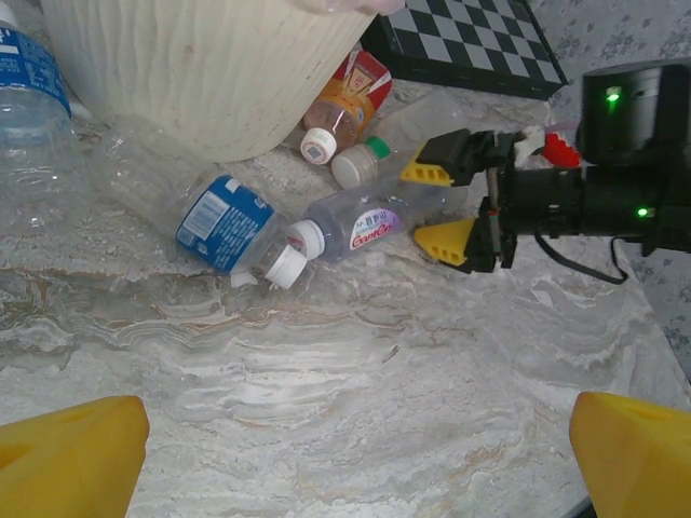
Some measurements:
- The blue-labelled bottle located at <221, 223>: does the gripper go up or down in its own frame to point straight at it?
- Down.
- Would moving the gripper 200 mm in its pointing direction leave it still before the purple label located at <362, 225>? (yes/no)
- Yes.
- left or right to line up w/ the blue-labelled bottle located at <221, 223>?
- Left.
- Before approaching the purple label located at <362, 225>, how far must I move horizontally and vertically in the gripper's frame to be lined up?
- Right 5 mm, down 54 mm.
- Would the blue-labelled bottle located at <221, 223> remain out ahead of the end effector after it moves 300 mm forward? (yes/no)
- No.
